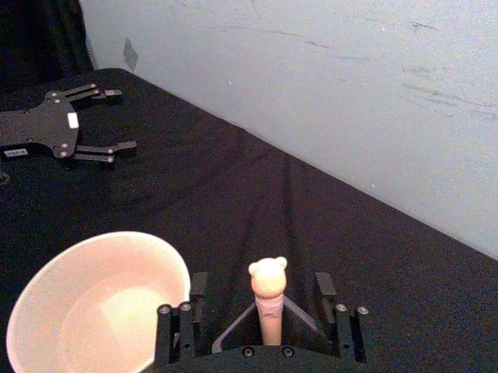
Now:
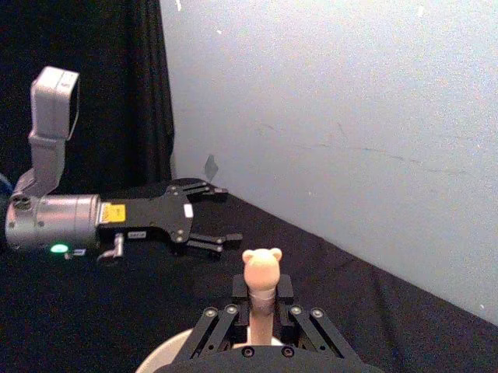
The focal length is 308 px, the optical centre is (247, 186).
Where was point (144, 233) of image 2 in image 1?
[24, 150]
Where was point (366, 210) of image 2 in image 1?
[282, 101]
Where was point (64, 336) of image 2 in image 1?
out of view
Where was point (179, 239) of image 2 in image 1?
[63, 154]
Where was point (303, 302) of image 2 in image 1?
[216, 197]
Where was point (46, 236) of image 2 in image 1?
out of view
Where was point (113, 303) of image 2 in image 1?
[26, 217]
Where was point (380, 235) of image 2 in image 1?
[296, 126]
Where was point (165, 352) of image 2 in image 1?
[60, 266]
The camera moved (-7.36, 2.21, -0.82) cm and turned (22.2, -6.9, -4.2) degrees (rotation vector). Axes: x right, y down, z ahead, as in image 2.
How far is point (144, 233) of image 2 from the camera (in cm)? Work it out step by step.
Match in image 1: (24, 150)
Lens distortion: small
With the camera's turn undone = (24, 150) rotated by (-22.2, 6.9, 4.2) degrees = (71, 255)
Disparity in x = 71 - 144 = -73 px
Pixels from centre = 71 - 247 = -176 px
Depth = (focal length * move right - pixels from centre * move ahead) / disparity = (308 * (-7.36) - (-176) * (-0.82)) / (-73) = (-2266.88 - 144.32) / (-73) = -2411.2 / (-73) = 33.0 cm
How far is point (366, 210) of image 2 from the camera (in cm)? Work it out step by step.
Match in image 1: (282, 101)
Lens distortion: small
With the camera's turn undone = (282, 101) rotated by (-22.2, 6.9, 4.2) degrees = (321, 226)
Disparity in x = 321 - 366 = -45 px
Pixels from centre = 321 - 247 = 74 px
Depth = (focal length * move right - pixels from centre * move ahead) / disparity = (308 * (-7.36) - 74 * (-0.82)) / (-45) = (-2266.88 - (-60.68)) / (-45) = -2206.2 / (-45) = 49.0 cm
